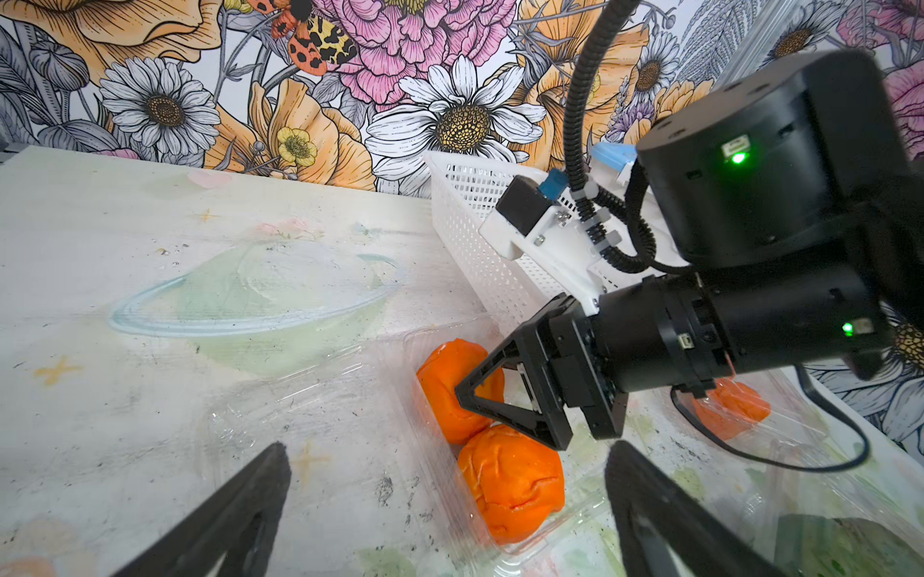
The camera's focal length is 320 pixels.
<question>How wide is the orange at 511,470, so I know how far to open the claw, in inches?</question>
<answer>2.4</answer>
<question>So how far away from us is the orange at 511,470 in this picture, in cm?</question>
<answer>20.4</answer>
